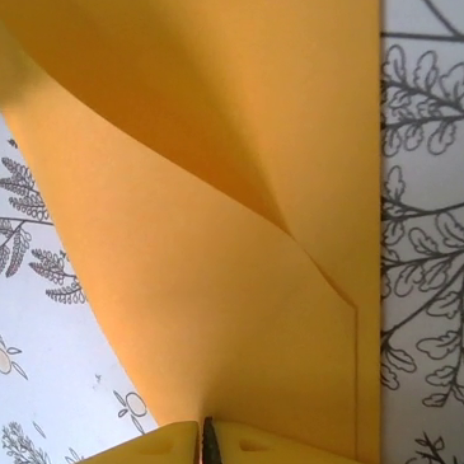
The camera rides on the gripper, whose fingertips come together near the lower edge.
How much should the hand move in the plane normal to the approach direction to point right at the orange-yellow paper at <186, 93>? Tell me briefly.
You'd move 0.4 centimeters to the left and 6.2 centimeters up.

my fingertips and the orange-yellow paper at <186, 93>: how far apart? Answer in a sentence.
The Euclidean distance from the gripper fingertips to the orange-yellow paper at <186, 93> is 6.3 centimeters.

